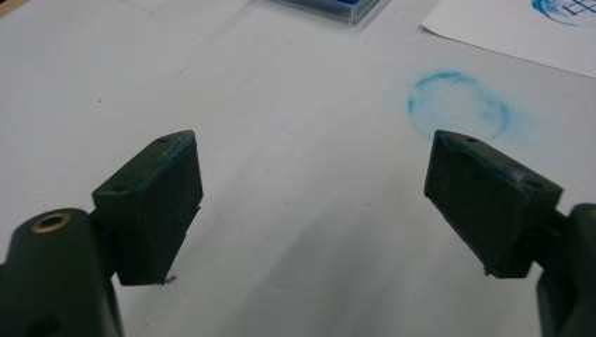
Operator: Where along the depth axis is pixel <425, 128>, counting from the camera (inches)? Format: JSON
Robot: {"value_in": 5.8}
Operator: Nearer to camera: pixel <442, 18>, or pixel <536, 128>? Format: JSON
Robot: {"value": "pixel <536, 128>"}
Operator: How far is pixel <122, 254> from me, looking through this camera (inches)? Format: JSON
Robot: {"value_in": 2.8}
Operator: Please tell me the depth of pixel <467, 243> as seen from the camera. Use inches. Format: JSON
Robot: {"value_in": 3.3}
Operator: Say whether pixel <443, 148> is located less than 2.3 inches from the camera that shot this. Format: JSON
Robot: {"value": false}
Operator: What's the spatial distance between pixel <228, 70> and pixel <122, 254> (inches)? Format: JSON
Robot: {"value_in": 5.8}
